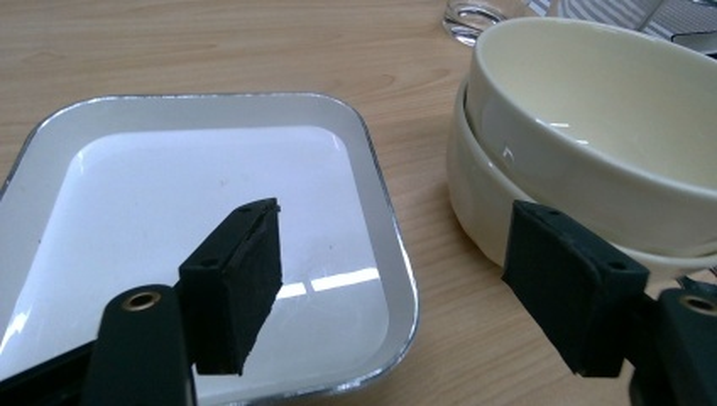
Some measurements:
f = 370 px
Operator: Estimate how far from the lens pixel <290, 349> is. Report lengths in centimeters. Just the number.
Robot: 14.0
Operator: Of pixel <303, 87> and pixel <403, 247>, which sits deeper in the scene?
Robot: pixel <303, 87>
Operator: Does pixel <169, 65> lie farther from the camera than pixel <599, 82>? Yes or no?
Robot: Yes
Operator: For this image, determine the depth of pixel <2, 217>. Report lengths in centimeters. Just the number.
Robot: 13.8
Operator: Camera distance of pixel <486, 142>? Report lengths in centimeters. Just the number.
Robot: 13.2
